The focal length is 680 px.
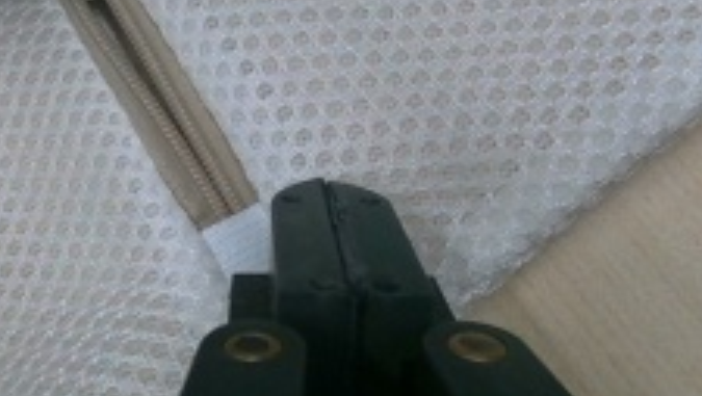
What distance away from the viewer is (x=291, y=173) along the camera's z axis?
0.114 meters

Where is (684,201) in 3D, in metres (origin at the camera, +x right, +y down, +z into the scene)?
(0.052, 0.000, 0.113)

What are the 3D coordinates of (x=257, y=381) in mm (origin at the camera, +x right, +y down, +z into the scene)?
(-9, 17, 63)

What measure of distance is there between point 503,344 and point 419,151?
48 millimetres

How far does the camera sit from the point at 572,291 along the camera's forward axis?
11.2 cm

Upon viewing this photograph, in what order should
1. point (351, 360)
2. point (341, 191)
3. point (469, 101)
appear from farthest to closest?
point (469, 101) > point (341, 191) > point (351, 360)

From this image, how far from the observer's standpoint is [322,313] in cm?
7.4

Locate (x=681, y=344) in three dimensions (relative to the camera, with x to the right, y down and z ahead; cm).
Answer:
(5.0, 2.2, 11.0)

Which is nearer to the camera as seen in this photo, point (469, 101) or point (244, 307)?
point (244, 307)

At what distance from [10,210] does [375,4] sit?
7.5 centimetres

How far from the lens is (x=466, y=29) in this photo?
11.8 cm

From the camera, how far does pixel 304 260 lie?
79 mm

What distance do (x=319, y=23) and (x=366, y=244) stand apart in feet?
0.170

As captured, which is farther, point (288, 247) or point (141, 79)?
point (141, 79)

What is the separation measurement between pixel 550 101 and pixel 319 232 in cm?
5.1

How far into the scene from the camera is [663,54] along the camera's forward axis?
11.4cm

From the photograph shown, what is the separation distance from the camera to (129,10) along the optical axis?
0.122 metres

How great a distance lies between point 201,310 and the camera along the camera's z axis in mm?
102

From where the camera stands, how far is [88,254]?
114 mm

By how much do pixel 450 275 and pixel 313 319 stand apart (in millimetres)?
40

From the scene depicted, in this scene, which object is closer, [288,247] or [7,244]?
[288,247]

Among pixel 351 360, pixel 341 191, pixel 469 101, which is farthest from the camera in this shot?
pixel 469 101

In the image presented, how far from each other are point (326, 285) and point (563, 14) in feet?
0.225
